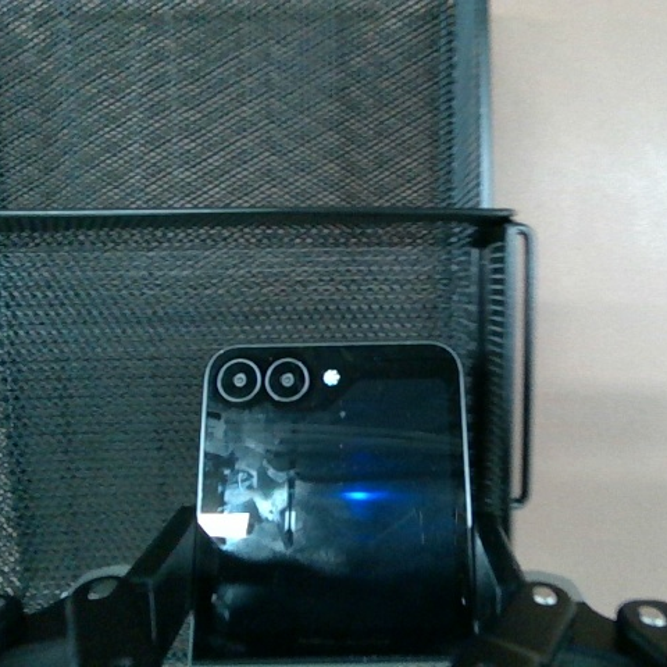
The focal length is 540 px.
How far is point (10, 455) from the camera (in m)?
0.293
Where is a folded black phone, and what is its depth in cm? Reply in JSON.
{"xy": [332, 485], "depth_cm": 14.6}
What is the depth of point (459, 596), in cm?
13.9
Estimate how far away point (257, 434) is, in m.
0.148
